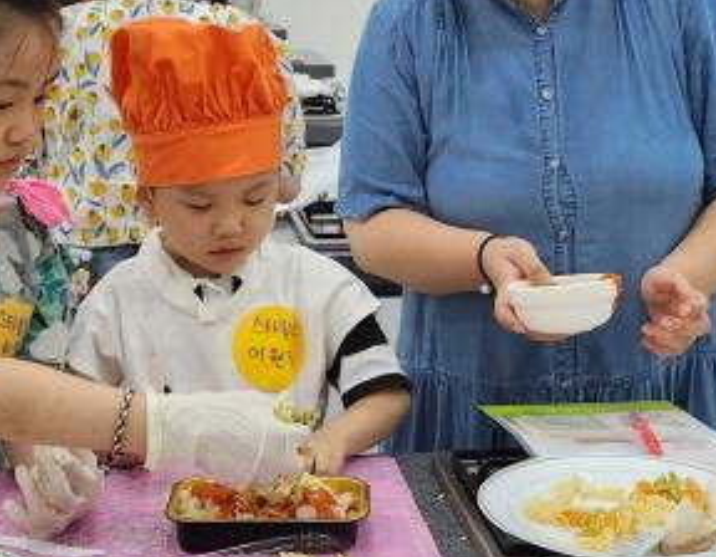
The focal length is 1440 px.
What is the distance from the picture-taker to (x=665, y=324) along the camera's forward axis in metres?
1.58

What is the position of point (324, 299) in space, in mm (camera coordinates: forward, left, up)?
(1714, 40, -25)

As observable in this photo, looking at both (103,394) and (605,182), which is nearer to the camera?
(103,394)

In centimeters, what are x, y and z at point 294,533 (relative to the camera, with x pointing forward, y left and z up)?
(131, 6, -23)

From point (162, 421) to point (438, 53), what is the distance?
2.30 feet

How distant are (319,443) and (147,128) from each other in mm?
373

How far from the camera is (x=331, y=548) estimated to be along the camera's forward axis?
1.31m

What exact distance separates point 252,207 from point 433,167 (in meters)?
0.26

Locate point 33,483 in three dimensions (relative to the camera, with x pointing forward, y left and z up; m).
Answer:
(1.30, 0.29, -0.19)

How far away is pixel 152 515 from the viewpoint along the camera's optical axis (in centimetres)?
138

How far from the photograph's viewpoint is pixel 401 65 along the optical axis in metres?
1.73

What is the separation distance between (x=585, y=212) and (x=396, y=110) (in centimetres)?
25

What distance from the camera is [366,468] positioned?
59.3 inches

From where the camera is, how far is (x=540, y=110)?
1698mm

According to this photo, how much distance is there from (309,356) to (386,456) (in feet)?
0.67

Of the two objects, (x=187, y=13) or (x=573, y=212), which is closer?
(x=573, y=212)

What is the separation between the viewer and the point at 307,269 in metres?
1.73

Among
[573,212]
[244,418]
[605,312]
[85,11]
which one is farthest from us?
[85,11]

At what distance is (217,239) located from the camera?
1592 mm

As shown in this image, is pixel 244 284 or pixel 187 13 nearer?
pixel 244 284

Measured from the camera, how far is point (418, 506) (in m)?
1.42

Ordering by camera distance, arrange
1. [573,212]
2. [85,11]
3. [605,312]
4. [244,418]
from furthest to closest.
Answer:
[85,11] → [573,212] → [605,312] → [244,418]

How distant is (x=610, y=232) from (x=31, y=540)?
771 mm
